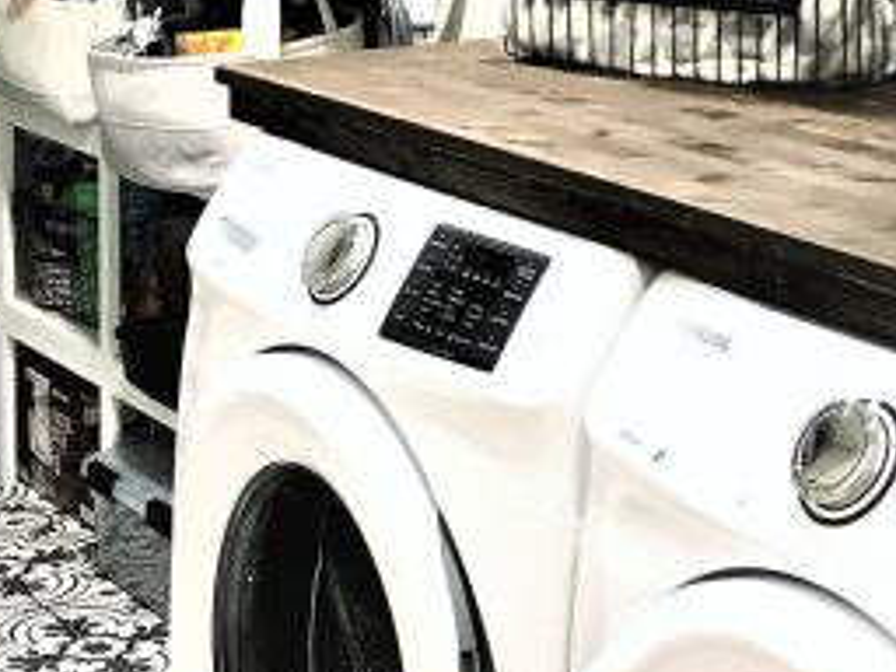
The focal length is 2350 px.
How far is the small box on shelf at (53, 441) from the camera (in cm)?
416.0
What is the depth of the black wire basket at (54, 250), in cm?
409.4
